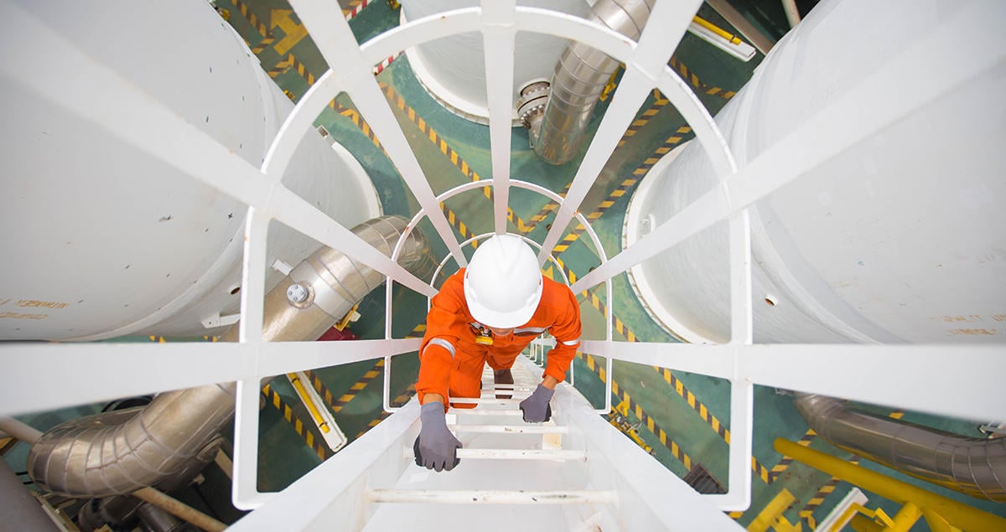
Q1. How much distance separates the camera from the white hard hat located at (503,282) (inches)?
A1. Its depth is about 56.3 inches.

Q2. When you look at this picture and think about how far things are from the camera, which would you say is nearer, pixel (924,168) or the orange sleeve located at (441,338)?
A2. Pixel (924,168) is nearer.

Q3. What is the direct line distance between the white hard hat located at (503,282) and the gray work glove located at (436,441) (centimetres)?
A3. 43.6 centimetres

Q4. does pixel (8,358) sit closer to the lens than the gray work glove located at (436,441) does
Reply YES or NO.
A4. YES

